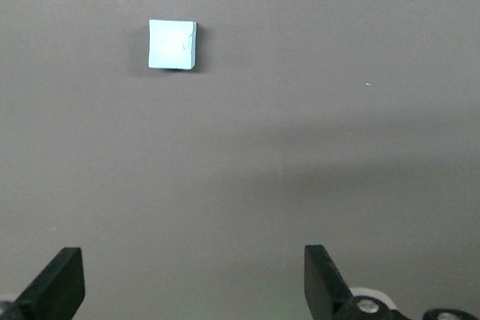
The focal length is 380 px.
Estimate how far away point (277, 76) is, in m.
0.565
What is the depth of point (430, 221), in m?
0.614
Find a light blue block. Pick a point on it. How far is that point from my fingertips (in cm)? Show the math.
Where the fingertips would meet: pixel (195, 270), depth ≈ 16.4 cm
Light blue block: pixel (171, 37), depth ≈ 51.3 cm
Ahead = object depth - fingertip depth = 51.3 - 16.4 = 34.9 cm
Right of the fingertips ≈ -5.4 cm
Down from the fingertips ≈ -18.4 cm
Distance = √(ahead² + right² + down²) = √(34.9² + (-5.4)² + (-18.4)²) = 39.8 cm
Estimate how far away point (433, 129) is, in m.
0.579
